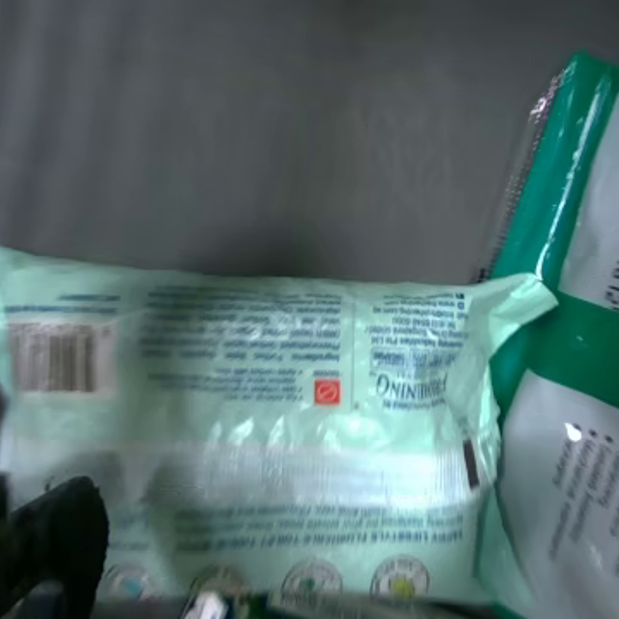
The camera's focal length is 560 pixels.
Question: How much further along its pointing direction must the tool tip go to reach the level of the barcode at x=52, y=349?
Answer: Roughly 3.4 centimetres

